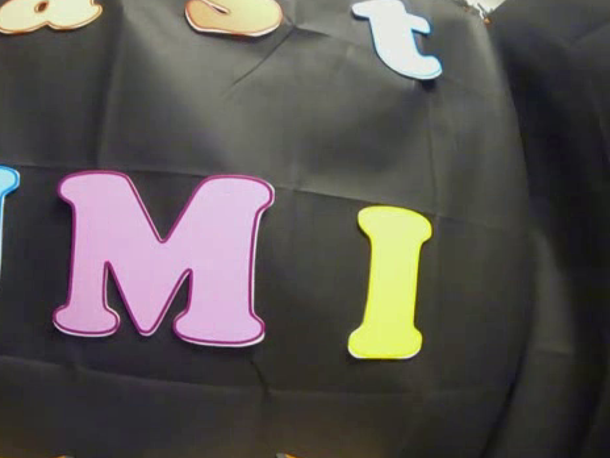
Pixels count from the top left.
Estimate the distance from the camera to pixel (275, 342). Reply in plain English.
692 mm.

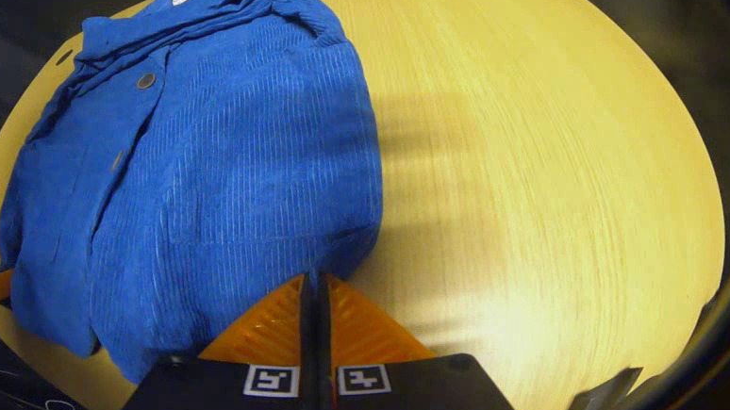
Estimate the distance from the camera to pixel (298, 137). Reply in plain English.
179 mm.

